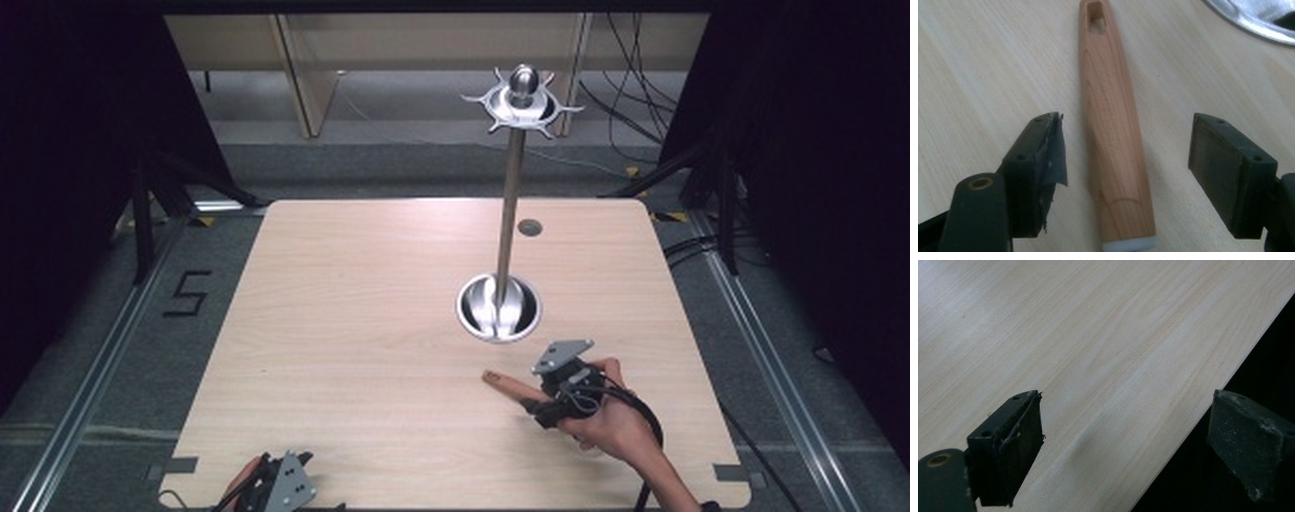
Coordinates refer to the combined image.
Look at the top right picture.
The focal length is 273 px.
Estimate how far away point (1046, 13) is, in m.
0.15
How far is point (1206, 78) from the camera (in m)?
0.15
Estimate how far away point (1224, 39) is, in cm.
15.5
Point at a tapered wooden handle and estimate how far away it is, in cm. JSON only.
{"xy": [1111, 133], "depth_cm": 11.4}
